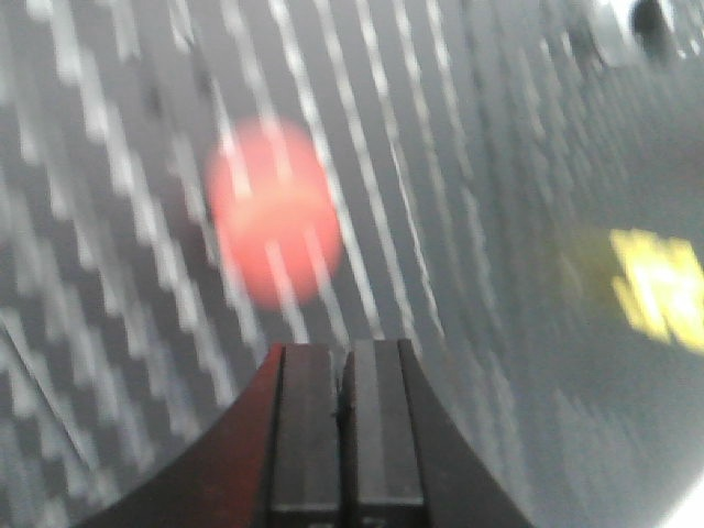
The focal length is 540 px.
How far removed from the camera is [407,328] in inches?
9.27

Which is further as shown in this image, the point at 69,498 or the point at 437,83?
the point at 437,83

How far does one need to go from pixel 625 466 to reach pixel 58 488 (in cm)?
36.8

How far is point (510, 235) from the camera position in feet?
0.861

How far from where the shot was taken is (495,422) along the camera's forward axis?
284 millimetres

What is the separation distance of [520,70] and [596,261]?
0.418 ft

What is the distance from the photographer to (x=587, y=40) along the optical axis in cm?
26.8

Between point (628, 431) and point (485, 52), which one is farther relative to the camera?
point (628, 431)

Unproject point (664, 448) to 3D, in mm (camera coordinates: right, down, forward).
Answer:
(250, 157, 417)

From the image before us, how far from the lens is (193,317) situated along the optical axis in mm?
182

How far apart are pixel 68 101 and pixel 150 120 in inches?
0.87

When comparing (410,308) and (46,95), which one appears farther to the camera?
(410,308)

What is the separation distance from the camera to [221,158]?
179 millimetres

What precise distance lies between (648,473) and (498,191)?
0.297 meters

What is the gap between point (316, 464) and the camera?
0.255 feet

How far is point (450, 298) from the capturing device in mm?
248

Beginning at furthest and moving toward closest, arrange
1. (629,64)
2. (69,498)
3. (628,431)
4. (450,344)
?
(628,431)
(629,64)
(450,344)
(69,498)

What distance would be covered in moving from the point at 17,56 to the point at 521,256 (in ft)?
0.736

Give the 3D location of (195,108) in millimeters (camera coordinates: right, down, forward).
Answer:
(-45, -42, 171)

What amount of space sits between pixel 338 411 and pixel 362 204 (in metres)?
0.125

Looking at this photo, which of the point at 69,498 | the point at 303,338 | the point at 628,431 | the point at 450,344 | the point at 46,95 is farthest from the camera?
the point at 628,431

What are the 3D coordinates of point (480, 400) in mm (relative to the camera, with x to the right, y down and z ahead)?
(71, 80, 274)

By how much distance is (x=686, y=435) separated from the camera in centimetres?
43.7
